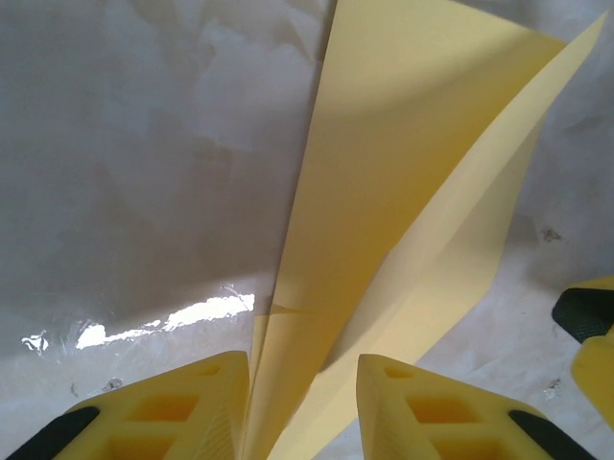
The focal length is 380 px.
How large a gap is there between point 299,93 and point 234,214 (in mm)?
39

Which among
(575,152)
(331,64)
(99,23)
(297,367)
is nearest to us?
(99,23)

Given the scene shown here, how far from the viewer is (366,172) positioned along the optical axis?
4.76 inches

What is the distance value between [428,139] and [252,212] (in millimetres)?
64

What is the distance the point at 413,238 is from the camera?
135mm

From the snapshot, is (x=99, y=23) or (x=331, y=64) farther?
(x=331, y=64)

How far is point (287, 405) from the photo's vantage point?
13.5 cm

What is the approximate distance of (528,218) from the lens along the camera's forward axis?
0.510 feet

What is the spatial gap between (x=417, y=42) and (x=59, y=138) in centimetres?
10.3

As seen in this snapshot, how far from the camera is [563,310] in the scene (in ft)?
0.495

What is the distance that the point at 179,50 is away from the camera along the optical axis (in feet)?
0.301

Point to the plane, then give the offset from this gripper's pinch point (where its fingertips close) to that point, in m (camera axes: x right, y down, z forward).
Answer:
(403, 183), offset (0.034, -0.051, 0.033)

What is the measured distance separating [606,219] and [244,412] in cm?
18.7

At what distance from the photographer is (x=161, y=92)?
3.66 inches

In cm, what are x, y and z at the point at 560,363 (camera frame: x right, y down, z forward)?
(13.7, 6.9, 19.7)

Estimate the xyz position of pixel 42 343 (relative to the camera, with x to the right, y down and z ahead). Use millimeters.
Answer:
(-69, 29, 100)

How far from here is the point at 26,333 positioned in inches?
3.83

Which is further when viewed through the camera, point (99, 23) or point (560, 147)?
point (560, 147)
